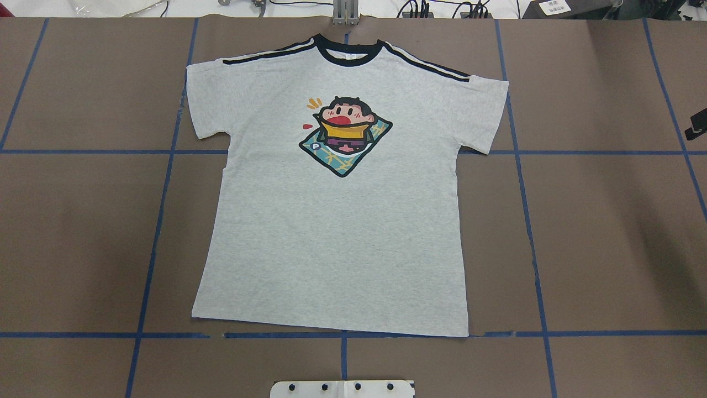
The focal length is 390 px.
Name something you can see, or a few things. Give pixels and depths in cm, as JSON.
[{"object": "aluminium frame post", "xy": [345, 11], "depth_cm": 98.7}]
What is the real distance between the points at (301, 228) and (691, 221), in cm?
86.0
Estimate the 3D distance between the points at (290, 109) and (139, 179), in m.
0.38
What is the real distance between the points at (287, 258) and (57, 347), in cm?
46.3
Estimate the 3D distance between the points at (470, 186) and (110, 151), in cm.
83.1
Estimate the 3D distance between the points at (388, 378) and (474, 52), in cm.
81.4
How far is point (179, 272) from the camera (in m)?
0.80
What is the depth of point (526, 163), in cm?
89.4
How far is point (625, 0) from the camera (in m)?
1.15
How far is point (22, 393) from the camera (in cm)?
70.8
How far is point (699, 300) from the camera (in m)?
0.79
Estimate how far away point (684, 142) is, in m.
0.93
